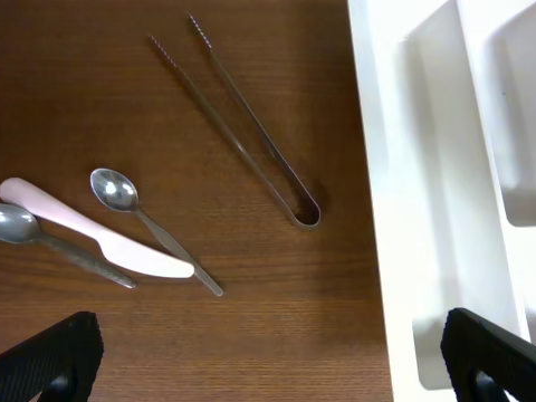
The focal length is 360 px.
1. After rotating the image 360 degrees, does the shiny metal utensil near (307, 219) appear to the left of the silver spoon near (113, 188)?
No
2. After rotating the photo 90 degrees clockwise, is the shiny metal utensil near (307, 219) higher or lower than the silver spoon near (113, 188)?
Lower
